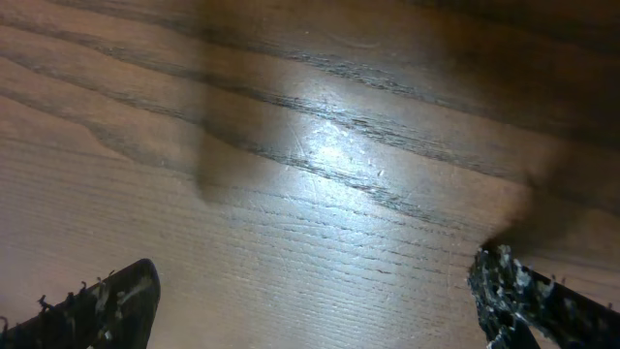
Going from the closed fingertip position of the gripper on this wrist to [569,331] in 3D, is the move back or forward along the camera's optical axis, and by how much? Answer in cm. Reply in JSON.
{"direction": "back", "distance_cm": 3.3}

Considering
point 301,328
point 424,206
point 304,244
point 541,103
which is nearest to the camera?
point 541,103

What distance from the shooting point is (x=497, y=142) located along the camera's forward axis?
0.07 metres

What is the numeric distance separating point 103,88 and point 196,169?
36 mm

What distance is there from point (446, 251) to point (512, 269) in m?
0.02

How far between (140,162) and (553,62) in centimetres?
11.7

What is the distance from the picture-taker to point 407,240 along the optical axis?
0.10m

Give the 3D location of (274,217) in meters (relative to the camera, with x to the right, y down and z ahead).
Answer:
(-0.011, 0.015, 0.107)

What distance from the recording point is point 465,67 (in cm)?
6.5

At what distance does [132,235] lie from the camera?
0.14 m

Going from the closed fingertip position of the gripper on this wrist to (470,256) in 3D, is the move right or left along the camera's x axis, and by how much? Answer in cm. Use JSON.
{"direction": "right", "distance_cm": 4.9}

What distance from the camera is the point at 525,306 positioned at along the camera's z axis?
7.2 cm

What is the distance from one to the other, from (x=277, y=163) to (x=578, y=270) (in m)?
0.09

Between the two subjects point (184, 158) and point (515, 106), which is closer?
point (515, 106)

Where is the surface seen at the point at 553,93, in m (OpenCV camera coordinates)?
(0.051, -0.016, 0.064)

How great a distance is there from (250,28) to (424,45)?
0.04 metres

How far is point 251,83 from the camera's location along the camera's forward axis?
8.0 cm

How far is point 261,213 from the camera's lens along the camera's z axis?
107mm

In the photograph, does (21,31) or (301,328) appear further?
(301,328)

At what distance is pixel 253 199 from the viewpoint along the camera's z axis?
104 millimetres

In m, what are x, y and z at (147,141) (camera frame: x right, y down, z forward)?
(-0.051, -0.010, 0.101)

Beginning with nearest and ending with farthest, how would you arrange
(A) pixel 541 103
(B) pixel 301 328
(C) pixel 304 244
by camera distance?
(A) pixel 541 103, (C) pixel 304 244, (B) pixel 301 328

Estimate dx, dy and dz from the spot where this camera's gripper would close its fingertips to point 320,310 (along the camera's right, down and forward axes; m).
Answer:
(0.006, 0.023, 0.038)

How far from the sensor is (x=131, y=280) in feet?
0.27

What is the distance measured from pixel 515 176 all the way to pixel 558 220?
0.02 m

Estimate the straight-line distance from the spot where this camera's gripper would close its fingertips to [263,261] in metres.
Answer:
0.03

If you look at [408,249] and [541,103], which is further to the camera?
[408,249]
